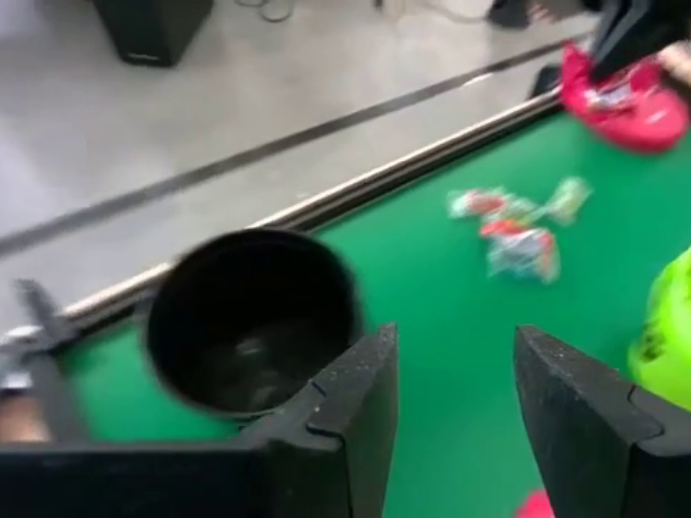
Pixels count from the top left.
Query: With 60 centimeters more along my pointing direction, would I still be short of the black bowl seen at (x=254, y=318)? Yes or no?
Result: no
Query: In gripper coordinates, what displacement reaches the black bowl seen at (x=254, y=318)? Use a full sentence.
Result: It's 15.5 centimeters to the left, 13.2 centimeters down and 27.5 centimeters forward in the gripper's frame.
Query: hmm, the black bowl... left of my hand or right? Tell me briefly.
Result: Going by the photo, left.
